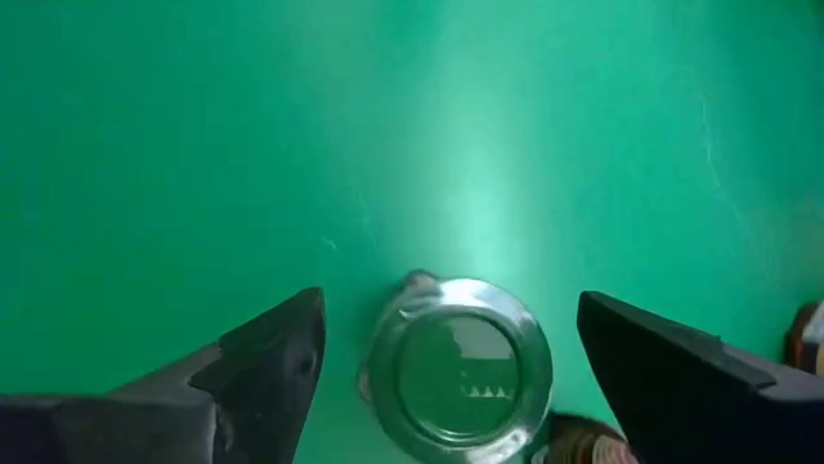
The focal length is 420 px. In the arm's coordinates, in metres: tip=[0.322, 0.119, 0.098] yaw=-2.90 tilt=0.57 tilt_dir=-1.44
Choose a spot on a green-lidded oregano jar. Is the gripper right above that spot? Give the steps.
Green-lidded oregano jar: at (458, 367)
Spot straight below the gripper: (458, 304)
Gap right in the image ≈ -0.002 m
Gap up in the image ≈ -0.015 m
Image right, in the arm's axes = (cos(yaw), sin(yaw)) = (cos(-2.90), sin(-2.90)) = (-0.971, -0.239)
Image up, in the arm's axes = (-sin(yaw), cos(yaw)) = (0.239, -0.971)
Move = gap right * image right + gap up * image up = -0.002 * (-0.971, -0.239) + (-0.015) * (0.239, -0.971) = (-0.002, 0.015) m
New position = tip + move = (0.322, 0.119) + (-0.002, 0.015) = (0.320, 0.134) m
Distance to move = sqrt((-0.002)^2 + 0.015^2) = 0.015 m
Lined up (within 0.02 m)? 0.015 < 0.02, so yes
